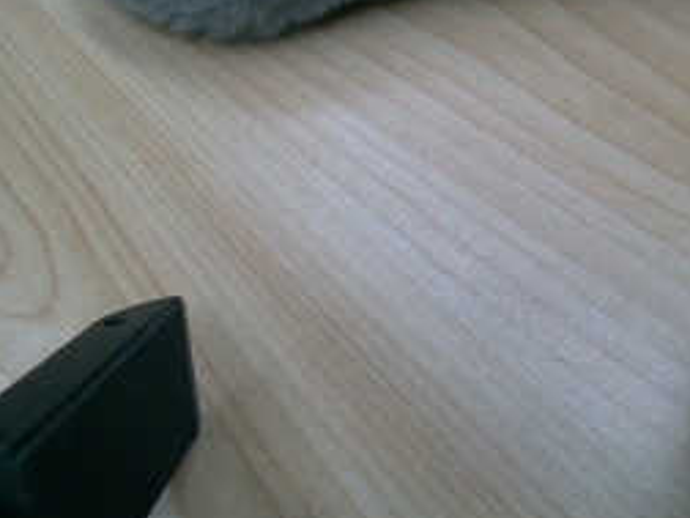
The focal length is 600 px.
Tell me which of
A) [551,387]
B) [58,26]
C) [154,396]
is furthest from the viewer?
[58,26]

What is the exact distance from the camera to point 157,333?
7.8 centimetres

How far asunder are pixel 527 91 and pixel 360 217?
0.157 feet

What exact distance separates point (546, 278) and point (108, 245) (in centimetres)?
8.3

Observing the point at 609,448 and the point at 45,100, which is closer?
the point at 609,448

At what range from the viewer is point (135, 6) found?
14.6 cm

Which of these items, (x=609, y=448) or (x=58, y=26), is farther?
(x=58, y=26)

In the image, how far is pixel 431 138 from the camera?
0.12m

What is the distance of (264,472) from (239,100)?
79 mm

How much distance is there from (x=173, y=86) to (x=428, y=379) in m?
0.09

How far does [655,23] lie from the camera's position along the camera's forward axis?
5.25 inches

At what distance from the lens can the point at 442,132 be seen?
0.408 feet

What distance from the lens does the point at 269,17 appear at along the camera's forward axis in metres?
0.14

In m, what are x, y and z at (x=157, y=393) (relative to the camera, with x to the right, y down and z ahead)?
(-0.023, 0.017, 0.077)

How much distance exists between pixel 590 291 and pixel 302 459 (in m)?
0.06

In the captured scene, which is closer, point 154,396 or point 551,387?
point 154,396

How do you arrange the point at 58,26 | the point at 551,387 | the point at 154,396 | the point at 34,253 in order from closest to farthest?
the point at 154,396
the point at 551,387
the point at 34,253
the point at 58,26

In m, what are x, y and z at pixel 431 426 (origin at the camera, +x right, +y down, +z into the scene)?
(0.014, 0.027, 0.095)

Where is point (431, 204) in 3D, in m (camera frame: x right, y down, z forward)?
(0.017, -0.011, 0.116)

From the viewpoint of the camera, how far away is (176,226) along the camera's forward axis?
12.0 cm

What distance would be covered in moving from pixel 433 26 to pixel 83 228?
0.09m

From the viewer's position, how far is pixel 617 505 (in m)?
0.09

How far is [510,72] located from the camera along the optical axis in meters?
0.13
